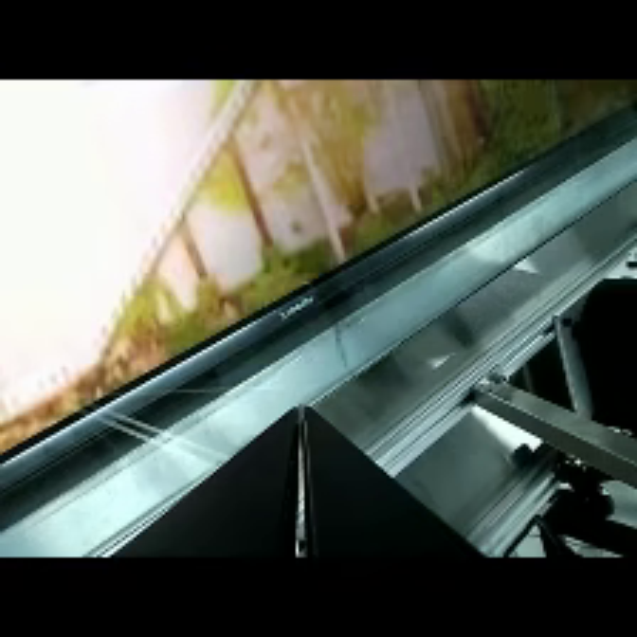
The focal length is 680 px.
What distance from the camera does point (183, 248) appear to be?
39.8 centimetres

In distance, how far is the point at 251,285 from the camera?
432 mm

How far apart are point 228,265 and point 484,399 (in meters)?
0.230

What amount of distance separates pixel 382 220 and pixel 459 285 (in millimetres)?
86

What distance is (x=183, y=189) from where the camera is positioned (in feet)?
1.289

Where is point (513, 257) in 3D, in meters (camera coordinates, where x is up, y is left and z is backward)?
(0.061, -0.182, -0.576)

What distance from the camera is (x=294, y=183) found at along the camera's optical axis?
44.2 centimetres

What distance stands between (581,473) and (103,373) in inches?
17.31

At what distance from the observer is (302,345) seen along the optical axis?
1.449ft

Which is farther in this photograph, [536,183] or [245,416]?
[536,183]

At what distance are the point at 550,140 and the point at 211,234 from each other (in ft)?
1.220

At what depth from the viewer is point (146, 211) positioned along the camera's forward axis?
380mm

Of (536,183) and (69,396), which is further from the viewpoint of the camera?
(536,183)

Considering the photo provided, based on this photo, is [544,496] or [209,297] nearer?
[209,297]

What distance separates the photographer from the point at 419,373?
1.683 ft

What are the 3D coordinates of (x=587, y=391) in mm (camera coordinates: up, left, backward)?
(-57, -267, -628)

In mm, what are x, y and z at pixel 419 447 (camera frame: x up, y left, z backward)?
(-86, -89, -496)

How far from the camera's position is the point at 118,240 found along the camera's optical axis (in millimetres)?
372

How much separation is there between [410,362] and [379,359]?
0.110 ft

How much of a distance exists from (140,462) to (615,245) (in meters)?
0.524

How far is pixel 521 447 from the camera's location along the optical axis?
605mm
